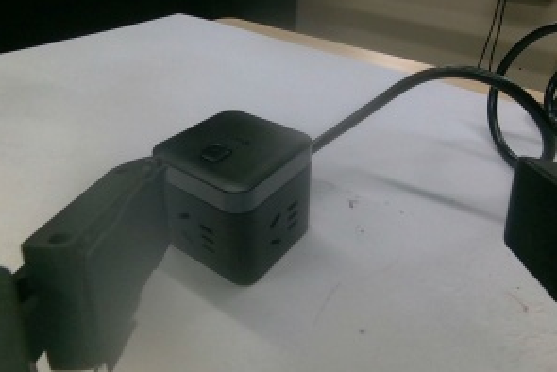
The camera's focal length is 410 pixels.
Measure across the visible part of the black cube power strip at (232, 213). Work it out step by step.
Actual span ≈ 8.5 cm
Opposite edges: (232, 112), (232, 280)
Span in the image = 280 − 112 = 168 px
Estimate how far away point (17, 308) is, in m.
0.056
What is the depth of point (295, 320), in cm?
18.0
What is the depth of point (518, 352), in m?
0.169
